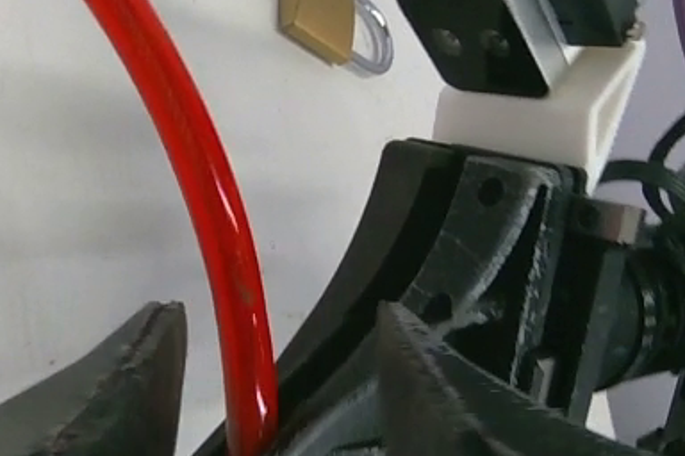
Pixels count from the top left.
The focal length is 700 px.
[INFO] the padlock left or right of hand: right
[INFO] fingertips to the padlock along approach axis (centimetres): 28
